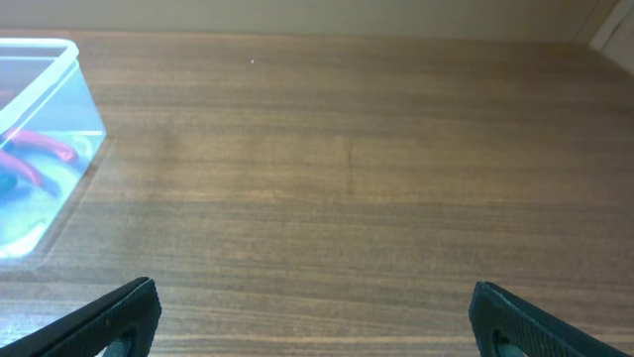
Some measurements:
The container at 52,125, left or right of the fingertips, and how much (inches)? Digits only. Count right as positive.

-9.2

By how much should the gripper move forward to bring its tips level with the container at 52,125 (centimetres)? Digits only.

20.1

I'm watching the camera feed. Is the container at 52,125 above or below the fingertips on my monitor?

above

